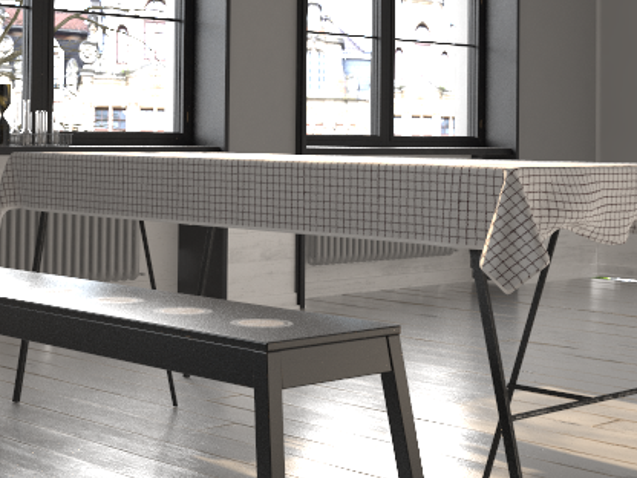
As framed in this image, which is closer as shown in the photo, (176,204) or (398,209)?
(398,209)

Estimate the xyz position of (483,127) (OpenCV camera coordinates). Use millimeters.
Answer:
(973, -663, 8126)

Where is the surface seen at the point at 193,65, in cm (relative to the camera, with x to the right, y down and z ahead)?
(-60, -83, 643)

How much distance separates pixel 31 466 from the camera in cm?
347

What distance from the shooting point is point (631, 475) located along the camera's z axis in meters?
3.58

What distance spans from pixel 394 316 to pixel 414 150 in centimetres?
118

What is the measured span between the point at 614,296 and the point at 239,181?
4524 mm

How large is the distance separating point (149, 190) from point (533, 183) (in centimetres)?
119

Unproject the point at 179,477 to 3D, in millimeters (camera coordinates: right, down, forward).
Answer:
(-345, 585, 3406)

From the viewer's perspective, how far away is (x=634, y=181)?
323 cm

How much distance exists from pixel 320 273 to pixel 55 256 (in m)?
1.79

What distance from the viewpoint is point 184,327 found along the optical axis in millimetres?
2754

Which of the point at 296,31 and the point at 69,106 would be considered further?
the point at 69,106

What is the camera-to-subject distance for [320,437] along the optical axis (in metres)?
3.90

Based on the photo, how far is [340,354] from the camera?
2730mm

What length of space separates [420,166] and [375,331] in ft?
1.44

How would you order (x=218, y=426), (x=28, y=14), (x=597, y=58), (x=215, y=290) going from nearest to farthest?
(x=218, y=426), (x=28, y=14), (x=215, y=290), (x=597, y=58)

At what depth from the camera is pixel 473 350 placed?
219 inches

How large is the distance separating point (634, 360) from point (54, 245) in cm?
247

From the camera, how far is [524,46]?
317 inches

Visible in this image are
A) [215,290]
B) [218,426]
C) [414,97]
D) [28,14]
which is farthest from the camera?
[414,97]

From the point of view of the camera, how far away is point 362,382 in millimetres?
4778

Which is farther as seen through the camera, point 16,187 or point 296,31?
point 296,31
